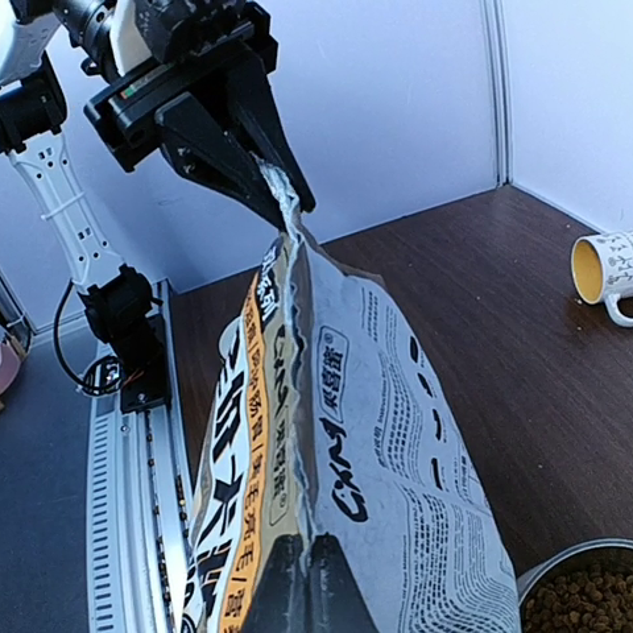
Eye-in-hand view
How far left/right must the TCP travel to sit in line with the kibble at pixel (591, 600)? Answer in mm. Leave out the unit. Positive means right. 193
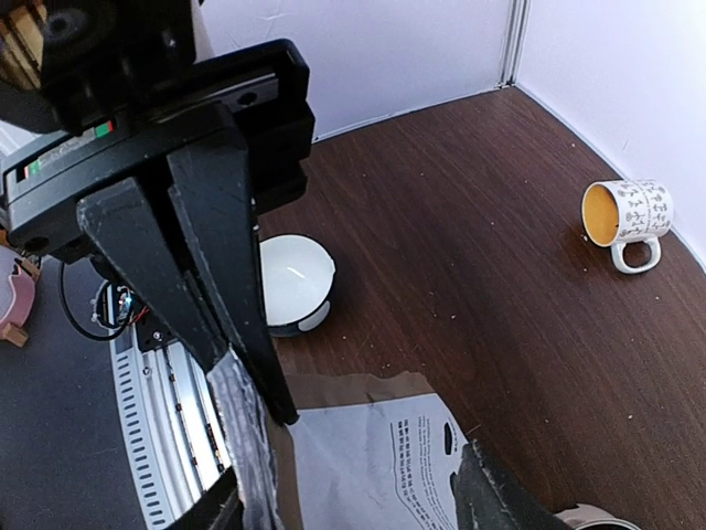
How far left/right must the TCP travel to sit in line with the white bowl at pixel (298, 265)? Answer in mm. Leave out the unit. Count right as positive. -74
